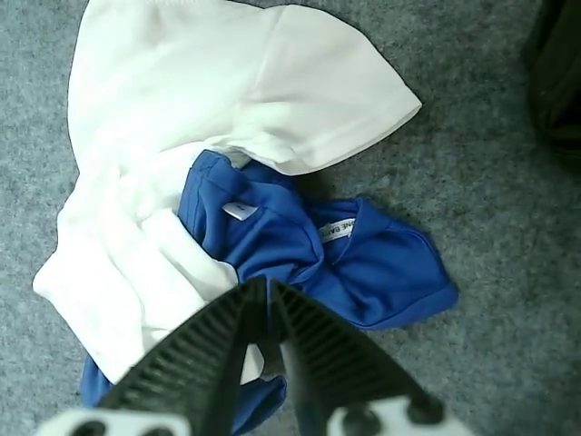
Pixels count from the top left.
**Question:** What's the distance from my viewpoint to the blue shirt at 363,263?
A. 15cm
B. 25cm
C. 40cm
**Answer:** B

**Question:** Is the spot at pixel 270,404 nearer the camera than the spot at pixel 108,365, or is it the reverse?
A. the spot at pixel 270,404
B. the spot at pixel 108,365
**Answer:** B

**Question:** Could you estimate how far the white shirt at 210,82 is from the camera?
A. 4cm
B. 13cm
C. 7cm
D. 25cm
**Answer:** D

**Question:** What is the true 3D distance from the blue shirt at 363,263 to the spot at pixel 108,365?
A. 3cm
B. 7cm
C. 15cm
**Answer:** C

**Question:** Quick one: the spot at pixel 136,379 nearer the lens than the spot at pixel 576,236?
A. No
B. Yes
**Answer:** B

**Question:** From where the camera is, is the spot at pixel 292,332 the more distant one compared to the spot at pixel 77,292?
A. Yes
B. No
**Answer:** B

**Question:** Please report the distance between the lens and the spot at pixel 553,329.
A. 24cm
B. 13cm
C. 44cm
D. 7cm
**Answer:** A

